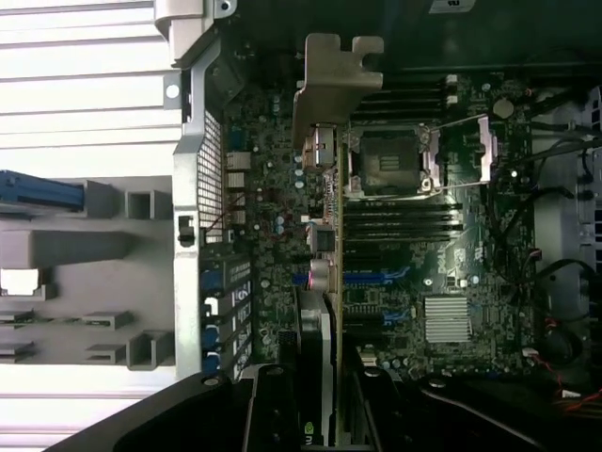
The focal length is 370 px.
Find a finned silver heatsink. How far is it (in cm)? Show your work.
Position in the image: (446, 313)
Endpoints: (447, 297), (447, 342)
Size in the image = 342 − 297 = 45 px
Real size ≈ 4.5 cm
Distance from the camera = focal length × real size ÷ size in the image = 370 × 4.5 ÷ 45 = 37.0 cm
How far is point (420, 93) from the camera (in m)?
0.371
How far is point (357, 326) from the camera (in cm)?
37.5
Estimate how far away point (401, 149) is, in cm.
37.2
